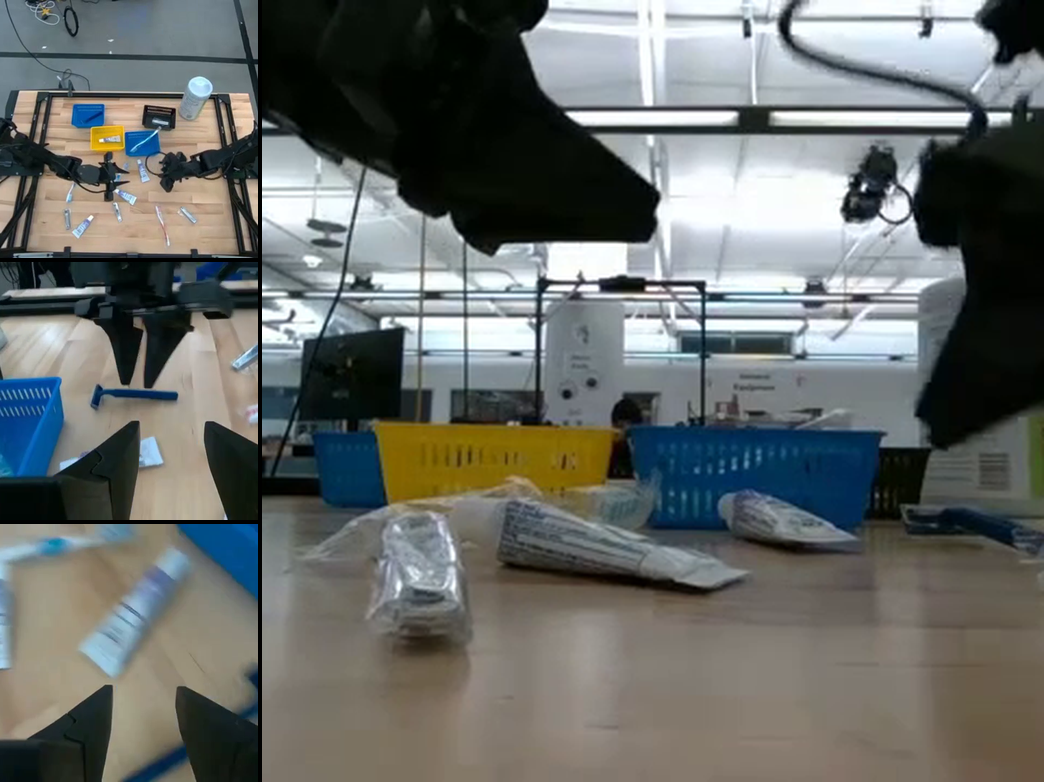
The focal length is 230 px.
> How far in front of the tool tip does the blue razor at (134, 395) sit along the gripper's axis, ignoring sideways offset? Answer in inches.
7.7 inches
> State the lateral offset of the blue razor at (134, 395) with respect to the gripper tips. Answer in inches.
Left 1.4 inches
